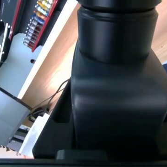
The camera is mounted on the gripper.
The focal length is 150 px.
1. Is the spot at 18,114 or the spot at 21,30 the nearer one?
The spot at 18,114
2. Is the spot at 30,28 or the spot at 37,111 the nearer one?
The spot at 37,111
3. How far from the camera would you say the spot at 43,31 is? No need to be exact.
Roughly 7 feet
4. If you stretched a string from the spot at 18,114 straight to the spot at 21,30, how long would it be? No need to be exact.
Roughly 6 feet
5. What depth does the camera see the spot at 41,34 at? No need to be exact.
Roughly 7 feet
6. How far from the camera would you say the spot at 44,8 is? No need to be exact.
Roughly 6 feet
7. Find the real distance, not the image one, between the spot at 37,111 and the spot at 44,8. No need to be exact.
Roughly 5 feet
